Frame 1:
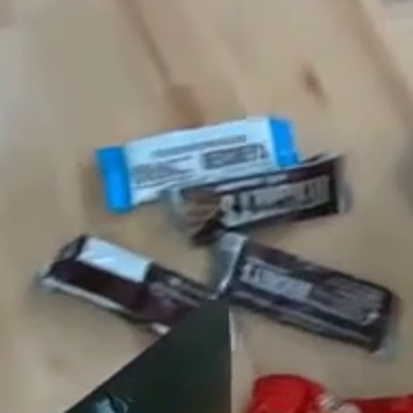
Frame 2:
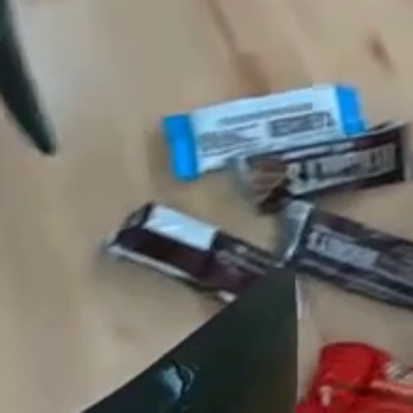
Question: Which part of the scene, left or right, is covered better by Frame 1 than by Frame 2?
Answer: right

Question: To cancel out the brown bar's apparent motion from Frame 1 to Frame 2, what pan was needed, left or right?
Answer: right

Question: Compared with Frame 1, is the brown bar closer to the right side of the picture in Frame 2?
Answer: yes

